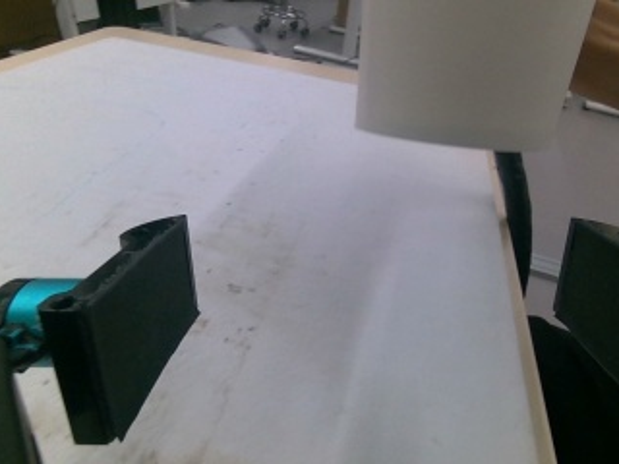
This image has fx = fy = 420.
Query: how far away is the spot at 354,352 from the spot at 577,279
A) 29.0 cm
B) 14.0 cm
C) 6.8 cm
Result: B
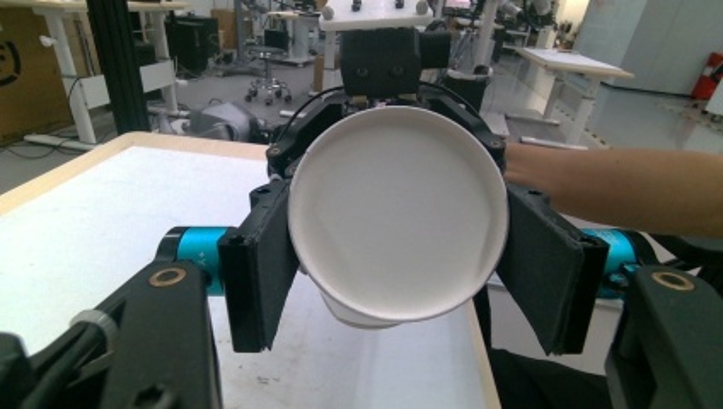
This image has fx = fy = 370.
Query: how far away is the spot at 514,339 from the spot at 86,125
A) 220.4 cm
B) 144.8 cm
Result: A
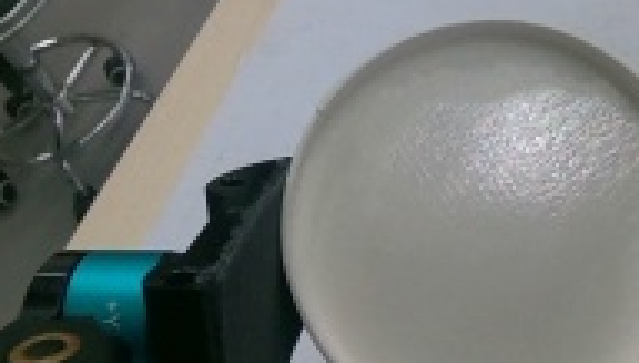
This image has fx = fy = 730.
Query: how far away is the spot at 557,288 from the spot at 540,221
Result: 0.8 cm.
